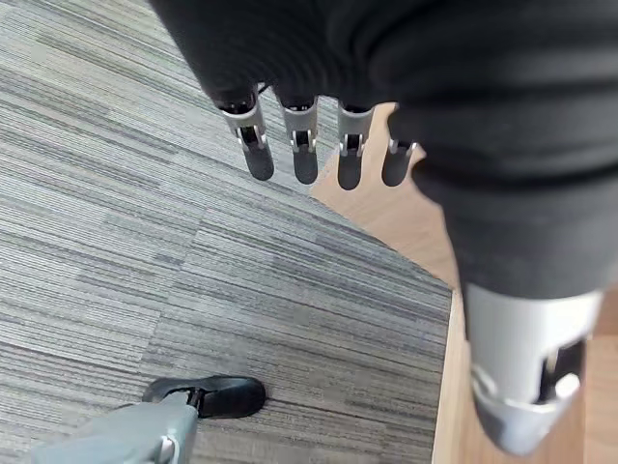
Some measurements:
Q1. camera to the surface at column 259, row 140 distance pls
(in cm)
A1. Depth: 14.2 centimetres.

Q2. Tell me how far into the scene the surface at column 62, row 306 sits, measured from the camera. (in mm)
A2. 450 millimetres.

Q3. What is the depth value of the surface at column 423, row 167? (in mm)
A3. It's about 76 millimetres away.

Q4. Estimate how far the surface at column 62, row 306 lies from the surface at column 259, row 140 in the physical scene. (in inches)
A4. Best guess: 19.1 inches.

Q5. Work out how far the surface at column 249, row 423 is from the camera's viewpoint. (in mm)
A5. 504 millimetres.

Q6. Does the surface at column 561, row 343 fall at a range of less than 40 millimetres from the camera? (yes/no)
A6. No.

